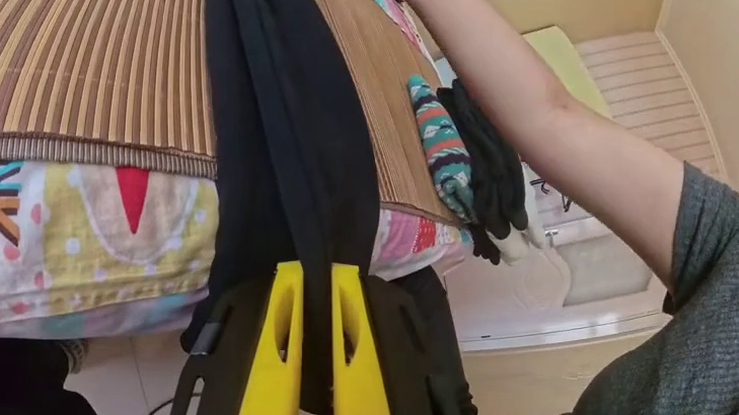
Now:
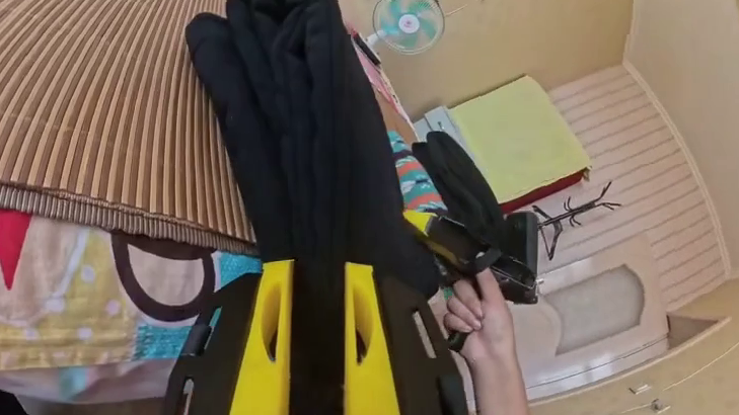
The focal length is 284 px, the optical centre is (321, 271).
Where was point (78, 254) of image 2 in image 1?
[192, 200]
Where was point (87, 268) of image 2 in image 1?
[199, 211]
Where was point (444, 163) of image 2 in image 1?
[468, 110]
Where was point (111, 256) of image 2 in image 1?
[216, 199]
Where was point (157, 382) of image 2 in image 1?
hidden
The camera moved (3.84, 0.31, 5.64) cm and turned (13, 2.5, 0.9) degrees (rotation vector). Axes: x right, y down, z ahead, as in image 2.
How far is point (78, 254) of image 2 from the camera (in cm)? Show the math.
In image 1: (192, 200)
Lens distortion: too large to triangulate
Estimated depth: about 12.3 cm
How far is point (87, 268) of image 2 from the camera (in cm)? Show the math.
In image 1: (199, 211)
Lens distortion: too large to triangulate
Estimated depth: about 12.7 cm
